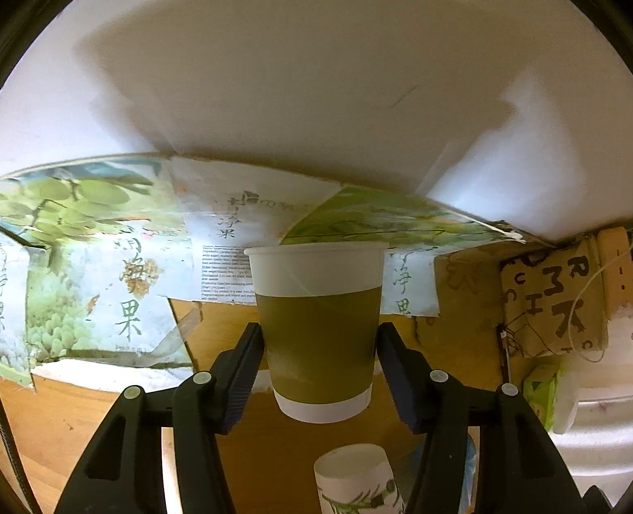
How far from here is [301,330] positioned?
97 mm

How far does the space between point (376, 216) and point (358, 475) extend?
0.513ft

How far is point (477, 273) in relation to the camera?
0.268m

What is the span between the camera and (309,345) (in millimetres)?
97

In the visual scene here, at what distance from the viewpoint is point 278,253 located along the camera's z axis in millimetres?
91

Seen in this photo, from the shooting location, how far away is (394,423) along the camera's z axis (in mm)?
184

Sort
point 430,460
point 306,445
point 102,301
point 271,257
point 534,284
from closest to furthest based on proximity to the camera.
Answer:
point 430,460 < point 271,257 < point 102,301 < point 306,445 < point 534,284

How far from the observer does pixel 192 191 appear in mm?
87

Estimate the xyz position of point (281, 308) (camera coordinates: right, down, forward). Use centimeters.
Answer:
(-1.4, 2.0, 9.8)

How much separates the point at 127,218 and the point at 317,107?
4.24 inches

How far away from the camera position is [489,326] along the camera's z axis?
0.263 meters

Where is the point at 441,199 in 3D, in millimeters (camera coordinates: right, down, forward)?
(58, -27, 105)

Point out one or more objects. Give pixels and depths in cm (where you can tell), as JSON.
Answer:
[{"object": "leaf-print cup", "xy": [358, 485]}, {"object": "green-and-white paper cup", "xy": [317, 329], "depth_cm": 9.5}]

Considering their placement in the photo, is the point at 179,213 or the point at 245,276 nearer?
the point at 179,213

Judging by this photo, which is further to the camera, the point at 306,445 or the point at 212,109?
the point at 306,445

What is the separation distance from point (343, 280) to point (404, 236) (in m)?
0.085

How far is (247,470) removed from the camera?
130mm

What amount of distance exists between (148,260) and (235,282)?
0.064m
